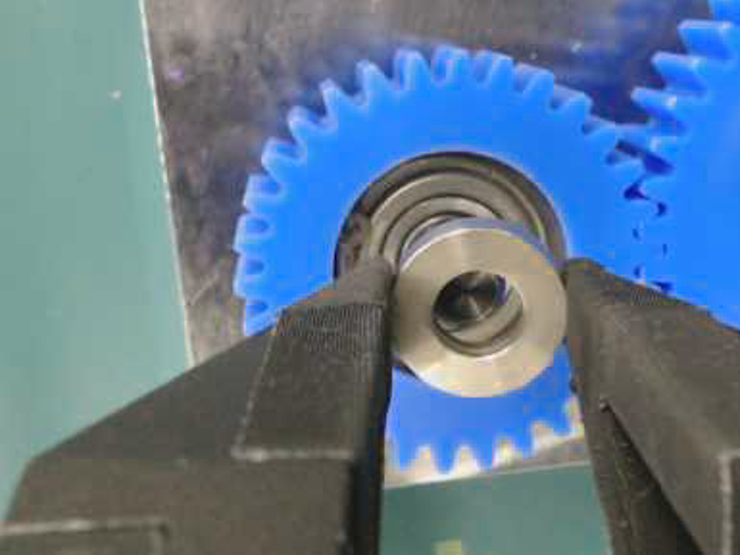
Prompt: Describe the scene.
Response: Two black gripper fingers are positioned around a shiny, round metal part with a hole in its center. Behind it are toothed plastic wheels on a metal plate. The plate rests on a green surface.

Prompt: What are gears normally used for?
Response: Transmitting rotation and torque

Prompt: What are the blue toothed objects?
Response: They are plastic gears.

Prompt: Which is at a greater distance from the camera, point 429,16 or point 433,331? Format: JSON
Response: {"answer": "point 429,16"}

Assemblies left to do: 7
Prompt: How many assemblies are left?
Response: There are 7 assemblies left to do.

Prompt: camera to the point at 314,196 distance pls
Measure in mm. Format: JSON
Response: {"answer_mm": 180}

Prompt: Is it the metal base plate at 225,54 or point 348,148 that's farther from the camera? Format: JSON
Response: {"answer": "metal base plate at 225,54"}

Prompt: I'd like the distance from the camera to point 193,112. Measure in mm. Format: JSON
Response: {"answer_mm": 215}

